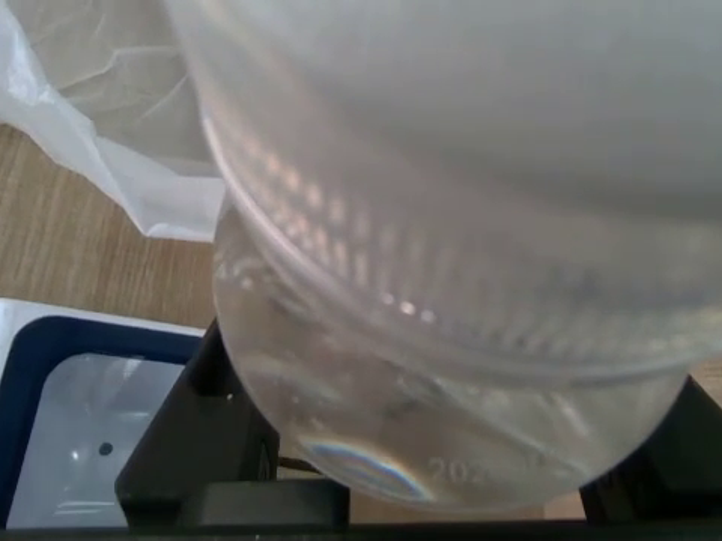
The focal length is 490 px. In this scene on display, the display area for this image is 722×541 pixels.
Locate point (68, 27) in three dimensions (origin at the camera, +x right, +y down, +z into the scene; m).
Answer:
(-0.149, -0.124, 0.250)

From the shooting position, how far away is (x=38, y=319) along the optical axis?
0.193 meters

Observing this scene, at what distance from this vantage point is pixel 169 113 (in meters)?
0.271

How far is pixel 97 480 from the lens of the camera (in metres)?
0.195

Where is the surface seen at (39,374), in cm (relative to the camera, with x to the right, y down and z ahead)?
(-12.4, 4.0, 19.1)

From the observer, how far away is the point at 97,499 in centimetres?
19.4

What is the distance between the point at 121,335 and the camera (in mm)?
212

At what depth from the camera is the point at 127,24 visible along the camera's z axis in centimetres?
26.9

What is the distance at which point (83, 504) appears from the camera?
19.0cm

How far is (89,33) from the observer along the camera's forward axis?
10.06 inches

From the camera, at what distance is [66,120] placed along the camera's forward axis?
0.147 m

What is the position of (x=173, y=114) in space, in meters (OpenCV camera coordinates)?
(-0.103, -0.086, 0.272)
